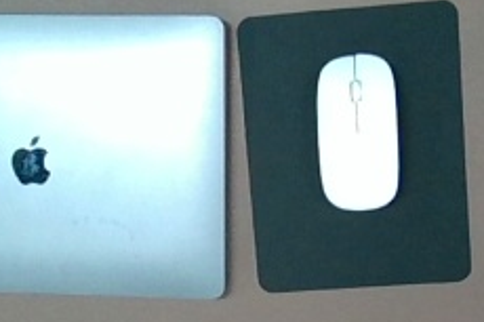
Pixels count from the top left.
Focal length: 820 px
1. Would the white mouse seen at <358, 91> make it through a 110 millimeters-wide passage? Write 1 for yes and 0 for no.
1
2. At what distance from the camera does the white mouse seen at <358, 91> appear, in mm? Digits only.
597
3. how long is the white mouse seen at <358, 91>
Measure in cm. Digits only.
11.2
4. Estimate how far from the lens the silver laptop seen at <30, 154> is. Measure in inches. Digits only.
24.7
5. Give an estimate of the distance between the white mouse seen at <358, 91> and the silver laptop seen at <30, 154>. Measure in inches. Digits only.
10.1
